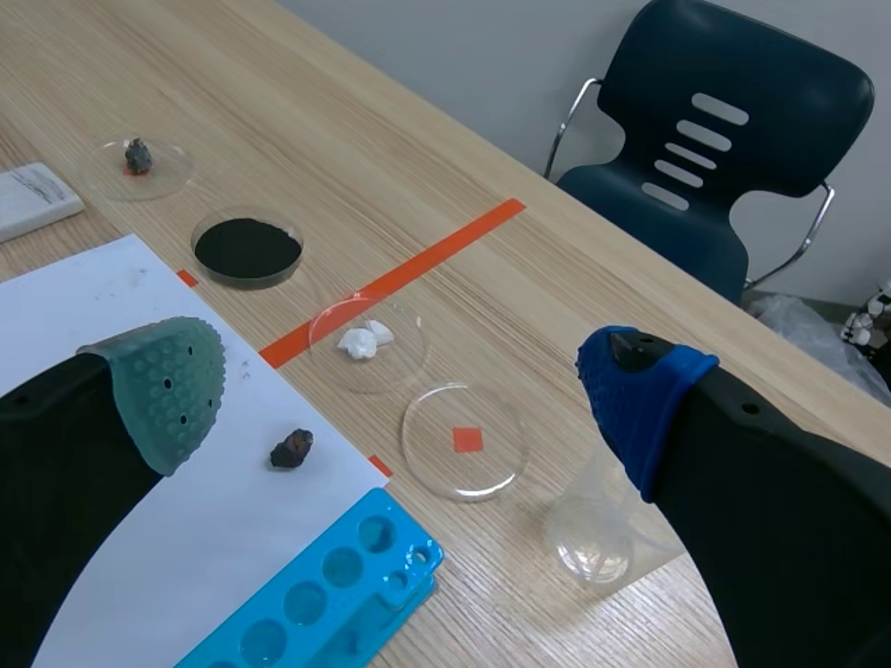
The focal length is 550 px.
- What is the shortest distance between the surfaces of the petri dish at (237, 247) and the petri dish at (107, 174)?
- Approx. 5 centimetres.
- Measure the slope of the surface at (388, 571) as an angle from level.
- Approx. 3°.
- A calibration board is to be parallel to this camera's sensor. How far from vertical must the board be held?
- Approx. 50°.
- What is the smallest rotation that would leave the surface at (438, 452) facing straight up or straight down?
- Approx. 0°.
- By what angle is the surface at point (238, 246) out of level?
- Approx. 3°.
